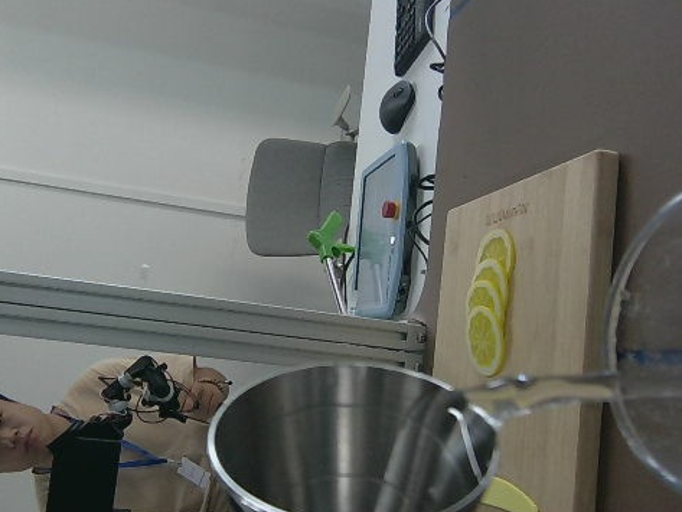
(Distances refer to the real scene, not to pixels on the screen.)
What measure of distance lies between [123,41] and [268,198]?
1053 mm

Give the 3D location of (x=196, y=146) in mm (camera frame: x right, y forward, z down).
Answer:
(-598, 2774, -454)

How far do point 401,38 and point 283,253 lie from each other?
4.133ft

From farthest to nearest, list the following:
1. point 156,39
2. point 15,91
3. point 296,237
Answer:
1. point 156,39
2. point 15,91
3. point 296,237

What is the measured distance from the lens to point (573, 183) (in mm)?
484

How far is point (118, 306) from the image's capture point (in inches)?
27.55

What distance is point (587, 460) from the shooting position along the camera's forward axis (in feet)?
1.526

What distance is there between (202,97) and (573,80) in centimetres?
248.9

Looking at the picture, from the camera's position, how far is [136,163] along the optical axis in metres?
2.697

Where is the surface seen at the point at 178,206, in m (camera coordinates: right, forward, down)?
(-0.662, 2.700, -0.200)

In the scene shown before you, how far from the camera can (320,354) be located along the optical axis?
2.358ft

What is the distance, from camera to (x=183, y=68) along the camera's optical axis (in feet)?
9.265

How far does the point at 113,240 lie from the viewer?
261.0 centimetres

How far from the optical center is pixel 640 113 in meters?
0.442

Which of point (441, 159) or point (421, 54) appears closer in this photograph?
point (441, 159)

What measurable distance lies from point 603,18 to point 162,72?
2.569 m

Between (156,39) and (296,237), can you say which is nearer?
(296,237)

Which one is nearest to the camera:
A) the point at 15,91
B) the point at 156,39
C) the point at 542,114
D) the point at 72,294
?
the point at 542,114

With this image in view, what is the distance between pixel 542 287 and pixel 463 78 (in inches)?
10.36

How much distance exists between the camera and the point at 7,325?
67.9cm

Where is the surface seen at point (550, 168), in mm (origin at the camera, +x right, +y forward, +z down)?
(162, 539, -68)

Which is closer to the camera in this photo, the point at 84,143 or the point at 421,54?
the point at 421,54

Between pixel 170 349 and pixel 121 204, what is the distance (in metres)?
2.103
